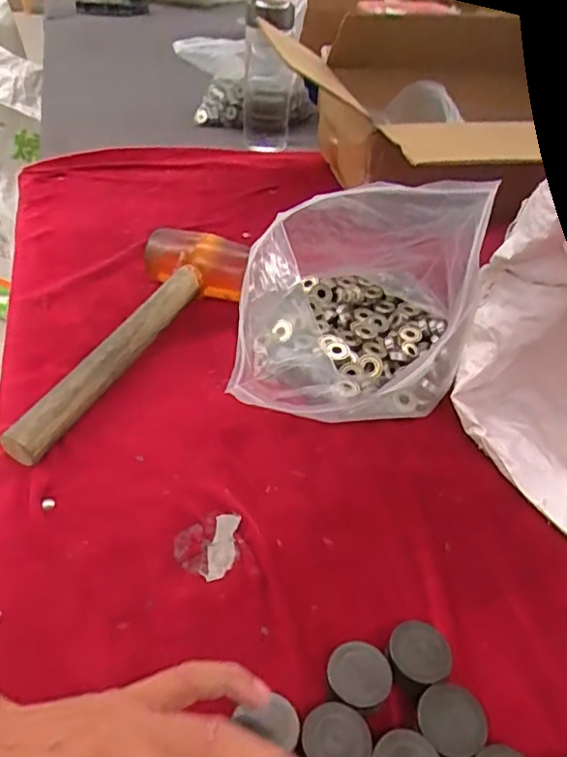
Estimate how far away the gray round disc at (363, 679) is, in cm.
30.6
